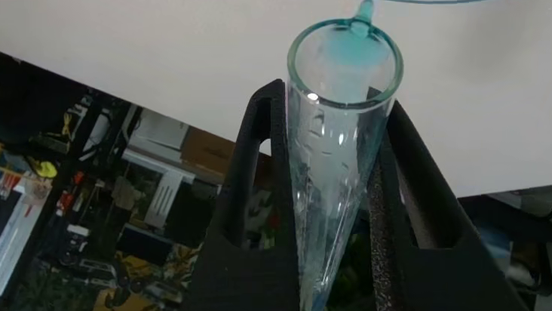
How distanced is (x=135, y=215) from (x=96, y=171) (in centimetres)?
72.5

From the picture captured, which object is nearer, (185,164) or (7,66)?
(7,66)

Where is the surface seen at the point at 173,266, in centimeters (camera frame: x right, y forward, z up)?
(-58.7, 287.1, -63.6)

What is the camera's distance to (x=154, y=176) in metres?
2.850

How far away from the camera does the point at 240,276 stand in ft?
0.265

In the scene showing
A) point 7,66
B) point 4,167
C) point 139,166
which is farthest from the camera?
point 139,166

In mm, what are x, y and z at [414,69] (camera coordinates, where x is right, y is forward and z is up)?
(67, 233, 42)

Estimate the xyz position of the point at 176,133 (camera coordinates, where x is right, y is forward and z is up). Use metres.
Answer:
(-0.557, 2.731, 0.123)

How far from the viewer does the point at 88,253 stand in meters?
2.561

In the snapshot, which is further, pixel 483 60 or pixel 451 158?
pixel 451 158

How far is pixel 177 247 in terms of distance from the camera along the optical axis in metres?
2.878

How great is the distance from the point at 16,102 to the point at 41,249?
1103 mm

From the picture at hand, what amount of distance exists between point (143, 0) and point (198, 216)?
272.7 centimetres

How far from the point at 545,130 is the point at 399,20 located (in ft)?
0.360

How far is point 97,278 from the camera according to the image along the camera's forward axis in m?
2.604

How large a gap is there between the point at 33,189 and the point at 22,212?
485mm

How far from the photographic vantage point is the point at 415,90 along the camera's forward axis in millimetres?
254

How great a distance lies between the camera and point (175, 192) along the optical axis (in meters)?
2.880

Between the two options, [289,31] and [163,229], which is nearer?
[289,31]

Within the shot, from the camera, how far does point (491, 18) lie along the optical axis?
6.96 inches

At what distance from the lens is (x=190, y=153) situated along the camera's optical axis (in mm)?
2501

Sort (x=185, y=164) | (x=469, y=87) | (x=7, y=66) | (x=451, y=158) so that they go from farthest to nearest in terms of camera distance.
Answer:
(x=185, y=164)
(x=7, y=66)
(x=451, y=158)
(x=469, y=87)

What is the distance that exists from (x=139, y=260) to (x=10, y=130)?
1.321m
